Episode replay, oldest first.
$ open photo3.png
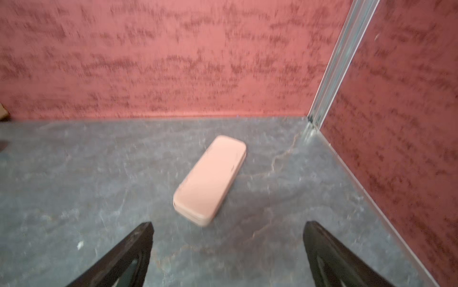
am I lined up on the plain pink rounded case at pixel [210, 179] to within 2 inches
No
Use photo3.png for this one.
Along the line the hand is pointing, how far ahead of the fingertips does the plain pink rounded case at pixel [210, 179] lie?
5.8 inches
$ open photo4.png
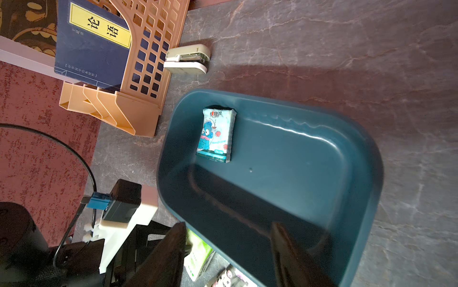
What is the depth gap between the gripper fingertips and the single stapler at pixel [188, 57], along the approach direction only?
10.8 inches
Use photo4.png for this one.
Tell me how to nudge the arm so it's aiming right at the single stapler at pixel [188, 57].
2.9 inches left, then 3.2 inches up
